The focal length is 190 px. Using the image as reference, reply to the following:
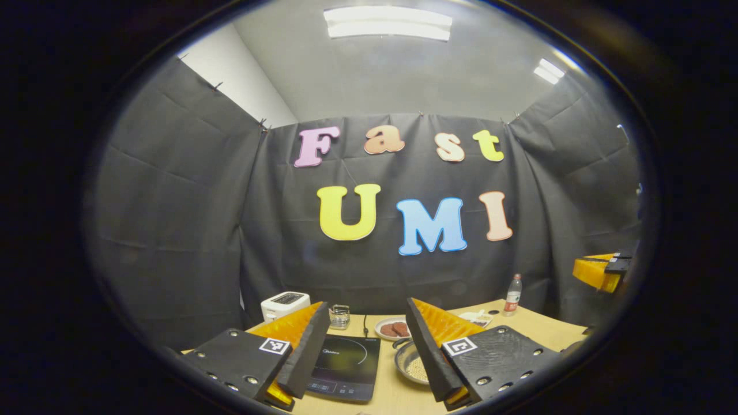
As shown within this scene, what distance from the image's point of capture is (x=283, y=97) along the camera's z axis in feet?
7.145

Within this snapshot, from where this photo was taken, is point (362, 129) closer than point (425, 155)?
No

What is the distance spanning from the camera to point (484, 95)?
1.772 metres

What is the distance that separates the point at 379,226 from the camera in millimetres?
973

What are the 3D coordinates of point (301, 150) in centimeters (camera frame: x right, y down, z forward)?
(-47.1, -48.9, 116.8)

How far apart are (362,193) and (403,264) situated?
19.19 inches

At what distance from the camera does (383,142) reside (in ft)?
3.686

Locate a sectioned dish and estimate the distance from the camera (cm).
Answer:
(477, 317), 59.1 cm

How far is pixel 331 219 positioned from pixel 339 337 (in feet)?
2.215

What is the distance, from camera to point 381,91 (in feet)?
7.080

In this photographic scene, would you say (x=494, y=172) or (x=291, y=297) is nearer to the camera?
(x=291, y=297)

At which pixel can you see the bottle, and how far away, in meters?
(512, 293), 0.541 meters

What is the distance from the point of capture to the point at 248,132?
112.0 cm

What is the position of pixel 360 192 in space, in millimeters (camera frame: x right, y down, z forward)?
(-46, -122, 1020)

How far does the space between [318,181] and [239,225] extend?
2.000 ft

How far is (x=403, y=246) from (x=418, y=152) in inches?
25.66

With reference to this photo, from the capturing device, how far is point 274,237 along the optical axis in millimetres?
985

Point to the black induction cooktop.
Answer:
[345,360]

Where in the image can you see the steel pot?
(404, 362)

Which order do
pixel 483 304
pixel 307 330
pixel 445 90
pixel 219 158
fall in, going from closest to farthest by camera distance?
pixel 307 330 < pixel 483 304 < pixel 219 158 < pixel 445 90

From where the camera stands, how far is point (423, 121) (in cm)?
114.2
